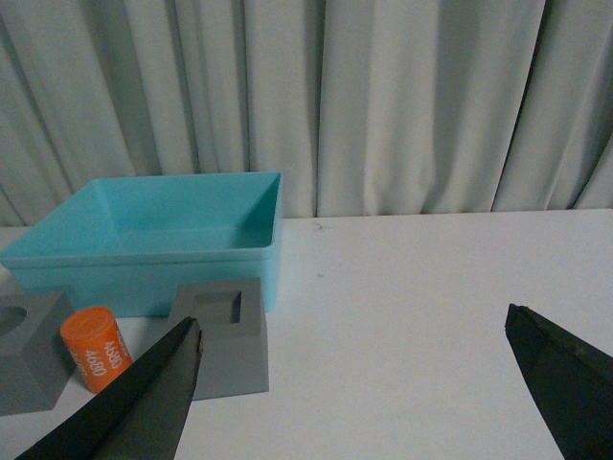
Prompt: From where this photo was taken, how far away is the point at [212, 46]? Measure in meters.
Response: ~0.532m

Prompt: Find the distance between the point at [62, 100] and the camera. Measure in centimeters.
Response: ~56.9cm

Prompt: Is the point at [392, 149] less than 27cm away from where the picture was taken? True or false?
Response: false

